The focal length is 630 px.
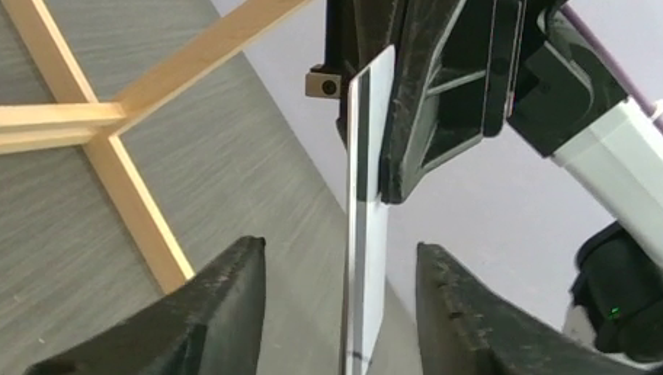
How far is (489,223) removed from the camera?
3.018 ft

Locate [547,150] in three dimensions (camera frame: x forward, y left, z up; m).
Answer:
(0.339, -0.117, 0.020)

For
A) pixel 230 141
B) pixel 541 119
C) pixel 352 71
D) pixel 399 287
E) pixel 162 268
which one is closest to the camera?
pixel 352 71

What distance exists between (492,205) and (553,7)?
2.104 feet

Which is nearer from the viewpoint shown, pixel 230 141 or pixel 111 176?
pixel 111 176

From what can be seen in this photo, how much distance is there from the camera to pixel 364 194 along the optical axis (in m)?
0.160

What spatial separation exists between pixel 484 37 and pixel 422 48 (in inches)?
1.79

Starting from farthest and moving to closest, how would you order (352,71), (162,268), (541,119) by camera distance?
(162,268)
(541,119)
(352,71)

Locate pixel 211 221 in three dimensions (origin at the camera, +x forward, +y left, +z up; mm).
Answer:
(578, 109, -31)

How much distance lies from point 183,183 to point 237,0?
428mm

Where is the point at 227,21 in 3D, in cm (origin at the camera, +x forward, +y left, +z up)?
(42.7, 7.1, 11.4)

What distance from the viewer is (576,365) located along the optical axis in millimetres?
71

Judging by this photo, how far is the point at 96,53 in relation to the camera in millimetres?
552

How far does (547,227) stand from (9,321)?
0.747 meters

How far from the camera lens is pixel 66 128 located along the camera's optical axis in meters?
0.428

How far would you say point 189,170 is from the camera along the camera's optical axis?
1.935ft

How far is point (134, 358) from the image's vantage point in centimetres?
7.7

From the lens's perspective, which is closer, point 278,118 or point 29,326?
point 29,326

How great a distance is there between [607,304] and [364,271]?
36.8cm

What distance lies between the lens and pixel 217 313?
0.098 metres

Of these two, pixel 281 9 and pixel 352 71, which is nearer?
pixel 352 71

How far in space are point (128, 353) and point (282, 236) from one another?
0.619 meters

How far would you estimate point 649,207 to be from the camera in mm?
395
